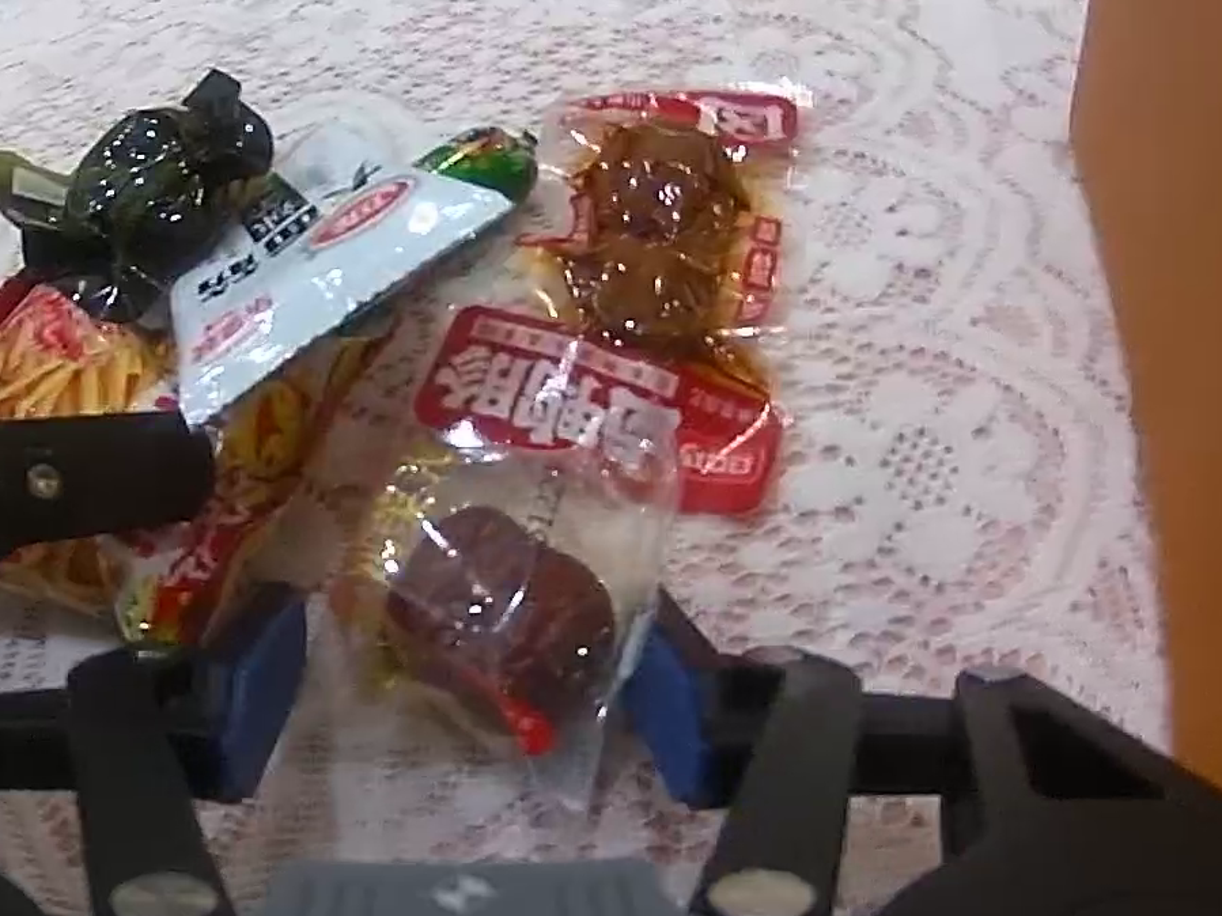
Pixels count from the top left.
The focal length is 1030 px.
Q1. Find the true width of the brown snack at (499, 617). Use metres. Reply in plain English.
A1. Maybe 0.032 m.

